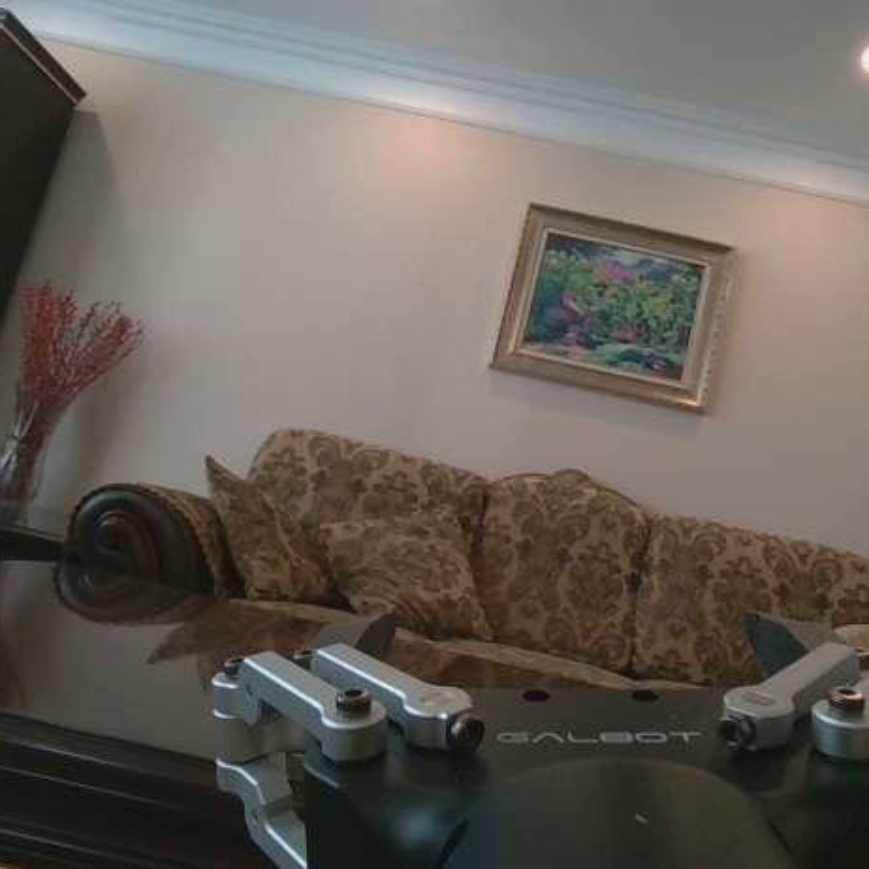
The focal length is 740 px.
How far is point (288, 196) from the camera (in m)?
2.700
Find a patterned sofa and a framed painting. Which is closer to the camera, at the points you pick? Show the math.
Patterned sofa: at (546, 563), depth ≈ 218.6 cm
Framed painting: at (612, 303), depth ≈ 262.7 cm
Compare the depths: 218.6 < 262.7
Answer: patterned sofa
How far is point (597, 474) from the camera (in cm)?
253.8
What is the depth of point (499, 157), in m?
2.738
